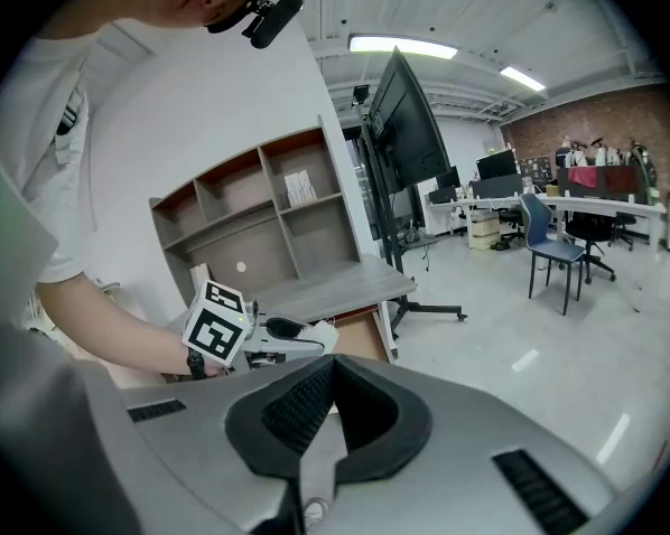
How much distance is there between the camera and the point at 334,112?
0.616 m

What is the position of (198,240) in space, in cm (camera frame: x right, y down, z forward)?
(-69.0, -14.1, 71.5)

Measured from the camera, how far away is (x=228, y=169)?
1.980 ft

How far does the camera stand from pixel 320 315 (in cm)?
36.4

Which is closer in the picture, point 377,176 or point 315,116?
point 315,116

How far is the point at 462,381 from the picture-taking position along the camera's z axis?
2.197 ft

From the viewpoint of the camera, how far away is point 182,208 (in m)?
0.679

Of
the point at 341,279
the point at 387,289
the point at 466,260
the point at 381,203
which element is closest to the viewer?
the point at 387,289

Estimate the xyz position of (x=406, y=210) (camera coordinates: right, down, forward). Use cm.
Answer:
(152.2, -121.5, 336.4)

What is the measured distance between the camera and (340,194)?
0.602m

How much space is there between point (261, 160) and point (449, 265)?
92.07 inches

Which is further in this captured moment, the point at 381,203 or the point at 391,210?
the point at 381,203

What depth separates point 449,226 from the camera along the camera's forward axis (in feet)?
11.073

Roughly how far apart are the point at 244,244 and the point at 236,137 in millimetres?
523

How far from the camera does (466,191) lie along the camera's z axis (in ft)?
6.860

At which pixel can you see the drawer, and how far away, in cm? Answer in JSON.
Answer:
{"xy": [362, 335], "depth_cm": 45.4}

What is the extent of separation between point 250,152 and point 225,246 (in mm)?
453

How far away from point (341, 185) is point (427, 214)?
3436mm
